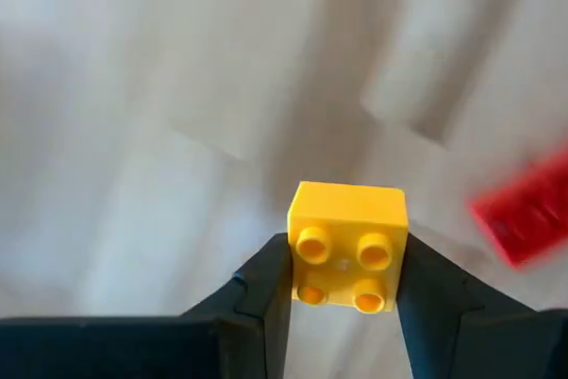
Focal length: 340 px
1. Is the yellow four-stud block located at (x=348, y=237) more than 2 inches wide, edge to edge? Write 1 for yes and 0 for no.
0
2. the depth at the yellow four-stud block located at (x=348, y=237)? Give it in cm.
8.7 centimetres
